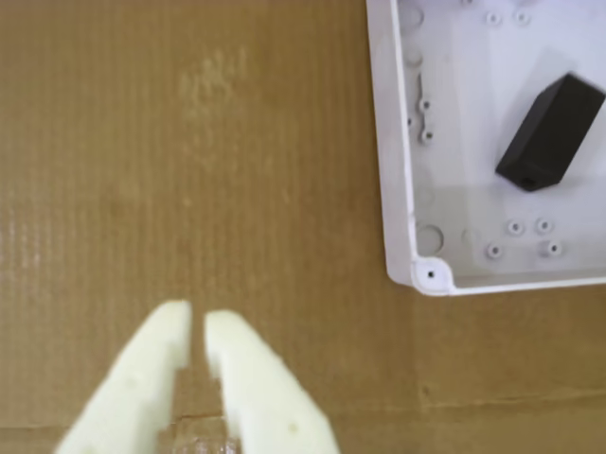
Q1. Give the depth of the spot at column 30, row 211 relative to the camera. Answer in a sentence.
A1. The camera is separated from the spot at column 30, row 211 by 251 mm.

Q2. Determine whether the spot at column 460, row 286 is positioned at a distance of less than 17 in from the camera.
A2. Yes.

